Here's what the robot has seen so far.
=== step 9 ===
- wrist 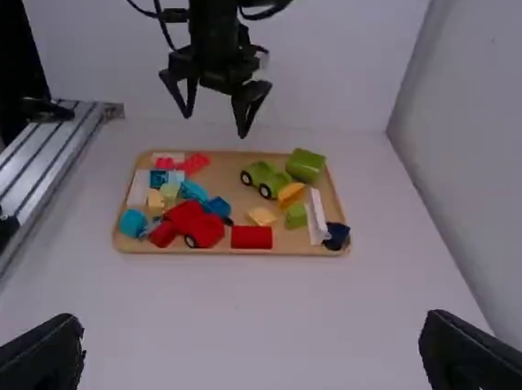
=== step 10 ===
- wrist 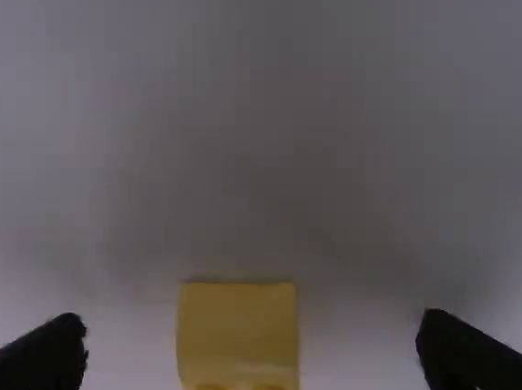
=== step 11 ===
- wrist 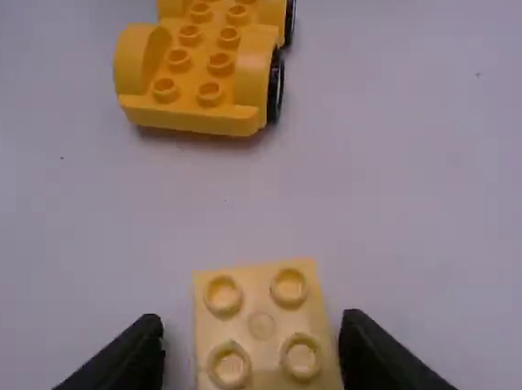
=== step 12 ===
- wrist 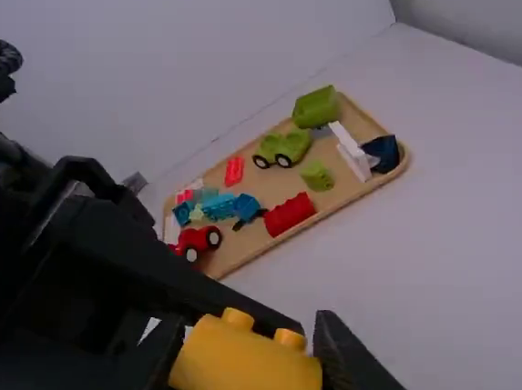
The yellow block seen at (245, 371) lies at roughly 7.9cm from the camera.
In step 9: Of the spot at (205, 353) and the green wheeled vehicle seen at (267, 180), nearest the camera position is the spot at (205, 353).
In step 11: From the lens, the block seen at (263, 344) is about 8.6cm away.
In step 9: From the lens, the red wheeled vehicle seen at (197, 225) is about 54.8cm away.
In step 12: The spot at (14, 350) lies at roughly 9.3cm from the camera.
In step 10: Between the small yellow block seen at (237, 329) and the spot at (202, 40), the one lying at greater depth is the small yellow block seen at (237, 329).
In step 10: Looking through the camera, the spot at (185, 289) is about 10.1cm away.
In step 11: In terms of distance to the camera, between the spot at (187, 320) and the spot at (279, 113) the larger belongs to the spot at (279, 113).
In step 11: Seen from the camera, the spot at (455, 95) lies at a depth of 15.4cm.
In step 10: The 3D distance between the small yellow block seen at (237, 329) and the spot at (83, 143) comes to 6.1cm.
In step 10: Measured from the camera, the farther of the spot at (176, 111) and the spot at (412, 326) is the spot at (412, 326).
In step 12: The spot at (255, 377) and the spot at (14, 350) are 6.7cm apart.
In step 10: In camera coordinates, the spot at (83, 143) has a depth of 8.3cm.
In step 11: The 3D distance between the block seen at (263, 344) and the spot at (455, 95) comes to 13.3cm.
